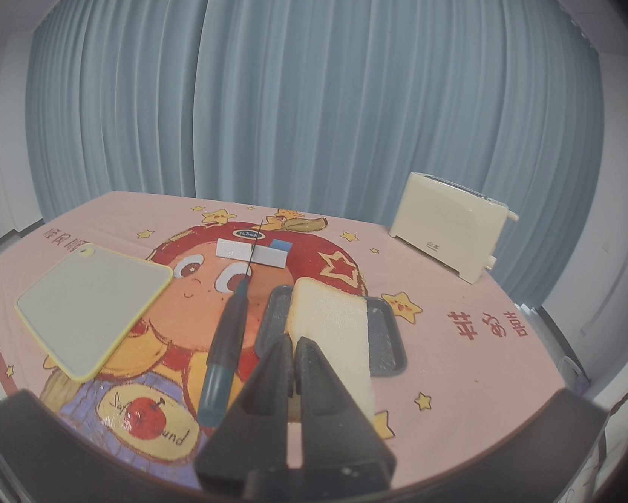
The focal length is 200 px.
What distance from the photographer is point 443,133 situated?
78.4cm

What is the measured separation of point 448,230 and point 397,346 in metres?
0.27

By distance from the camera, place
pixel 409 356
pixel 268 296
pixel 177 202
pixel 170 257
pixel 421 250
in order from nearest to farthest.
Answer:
pixel 409 356, pixel 268 296, pixel 170 257, pixel 421 250, pixel 177 202

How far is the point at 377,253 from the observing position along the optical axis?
38.9 cm

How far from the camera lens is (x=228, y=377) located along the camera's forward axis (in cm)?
11.8

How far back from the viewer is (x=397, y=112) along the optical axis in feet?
2.46

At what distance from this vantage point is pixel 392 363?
0.19m

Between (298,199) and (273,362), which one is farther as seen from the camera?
(298,199)

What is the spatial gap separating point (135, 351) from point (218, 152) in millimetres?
1016

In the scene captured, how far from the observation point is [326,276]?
1.004 ft

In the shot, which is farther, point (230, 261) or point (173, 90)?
point (173, 90)

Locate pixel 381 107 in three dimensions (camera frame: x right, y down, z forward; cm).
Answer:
(32.6, -65.2, 74.8)

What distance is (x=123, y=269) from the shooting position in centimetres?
22.0

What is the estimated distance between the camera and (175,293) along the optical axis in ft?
0.72

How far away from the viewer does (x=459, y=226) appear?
335mm

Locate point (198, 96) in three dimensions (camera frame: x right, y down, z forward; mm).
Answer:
(-550, -751, 684)

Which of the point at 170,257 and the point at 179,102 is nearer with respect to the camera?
the point at 170,257

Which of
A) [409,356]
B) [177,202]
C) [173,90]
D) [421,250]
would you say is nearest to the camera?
[409,356]

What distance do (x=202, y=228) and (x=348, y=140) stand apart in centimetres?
77.5

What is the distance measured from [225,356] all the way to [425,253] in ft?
1.43

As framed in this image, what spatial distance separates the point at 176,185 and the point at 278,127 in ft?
2.29

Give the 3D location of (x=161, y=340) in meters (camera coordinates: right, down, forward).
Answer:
(-0.159, 0.098, 0.164)

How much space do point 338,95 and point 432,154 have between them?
539 mm
